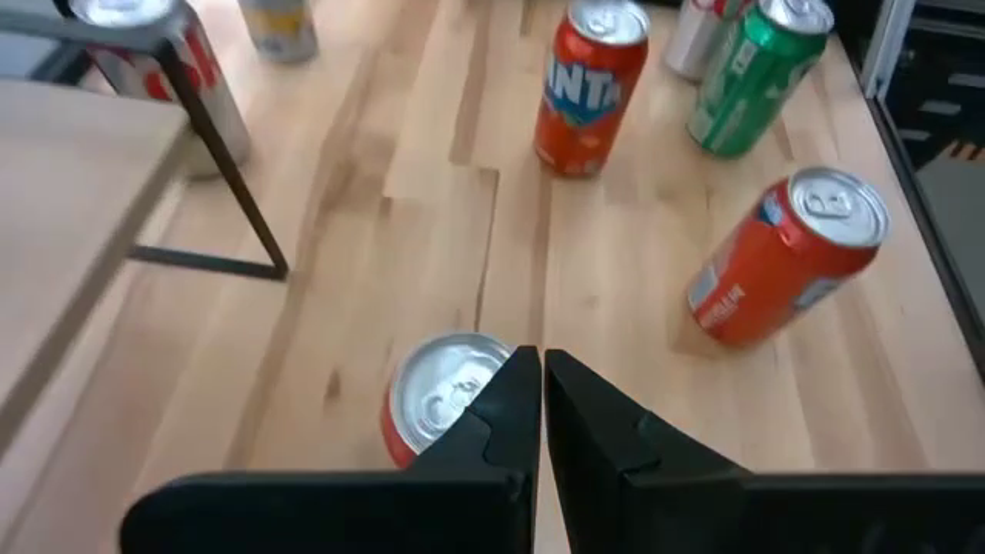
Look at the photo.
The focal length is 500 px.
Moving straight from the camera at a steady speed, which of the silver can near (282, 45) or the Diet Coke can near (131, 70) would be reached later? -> The silver can
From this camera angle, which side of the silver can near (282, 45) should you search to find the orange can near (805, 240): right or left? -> Right
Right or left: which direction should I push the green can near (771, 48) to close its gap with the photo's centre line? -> Left
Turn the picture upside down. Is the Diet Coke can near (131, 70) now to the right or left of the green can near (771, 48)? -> Right
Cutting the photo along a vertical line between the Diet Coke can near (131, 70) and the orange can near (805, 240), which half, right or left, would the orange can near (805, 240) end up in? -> Right
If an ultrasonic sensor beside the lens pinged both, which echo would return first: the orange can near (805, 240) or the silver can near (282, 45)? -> The orange can
